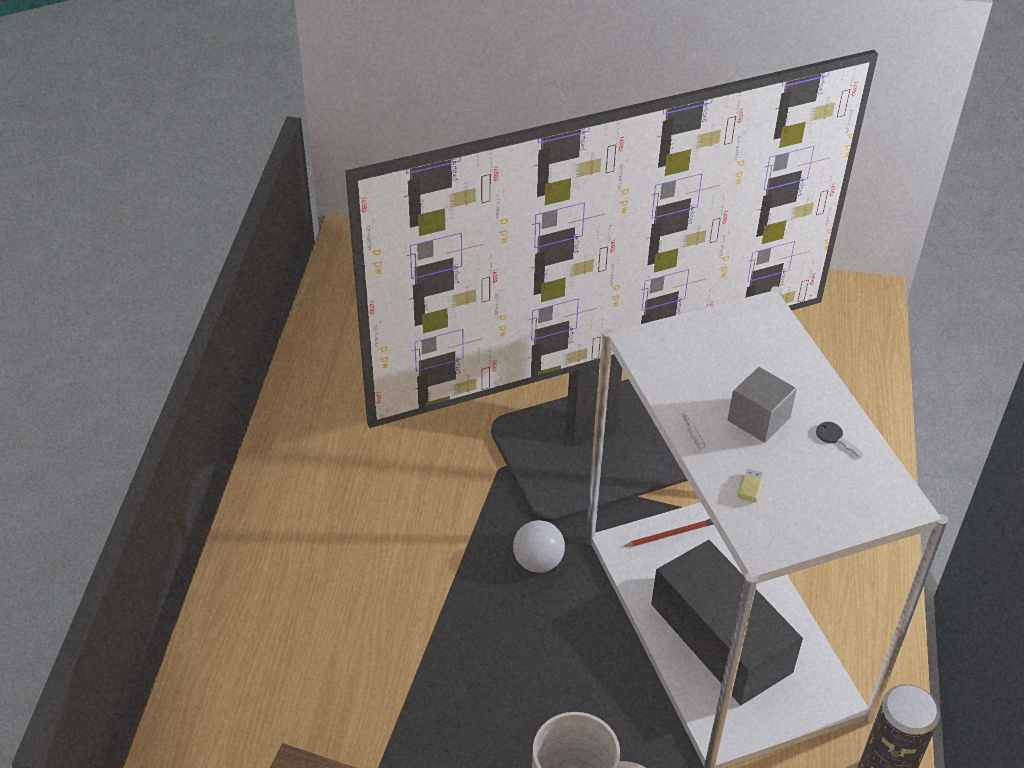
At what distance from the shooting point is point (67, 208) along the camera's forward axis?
3155mm

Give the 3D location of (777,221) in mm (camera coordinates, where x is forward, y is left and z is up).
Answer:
(1576, -286, 175)

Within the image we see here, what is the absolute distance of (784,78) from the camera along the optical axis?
143.3 centimetres

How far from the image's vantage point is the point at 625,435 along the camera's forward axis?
1746 millimetres

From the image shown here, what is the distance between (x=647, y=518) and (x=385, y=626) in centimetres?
32.1

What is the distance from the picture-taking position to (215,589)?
5.238 ft

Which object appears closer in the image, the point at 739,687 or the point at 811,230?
the point at 739,687

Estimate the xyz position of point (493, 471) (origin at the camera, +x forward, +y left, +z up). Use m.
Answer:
(1.718, 0.022, -0.103)

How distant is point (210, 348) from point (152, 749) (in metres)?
0.45

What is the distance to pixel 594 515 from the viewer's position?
1608mm

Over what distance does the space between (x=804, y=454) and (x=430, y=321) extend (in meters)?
0.41

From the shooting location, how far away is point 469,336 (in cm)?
151.8

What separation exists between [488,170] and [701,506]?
51.2 cm

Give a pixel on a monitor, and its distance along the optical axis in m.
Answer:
[592,256], 1.505 m

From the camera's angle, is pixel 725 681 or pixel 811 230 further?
pixel 811 230

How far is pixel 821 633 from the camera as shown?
1.55 meters

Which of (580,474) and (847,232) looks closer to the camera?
(580,474)

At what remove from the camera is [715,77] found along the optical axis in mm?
1782

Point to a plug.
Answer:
(750, 486)
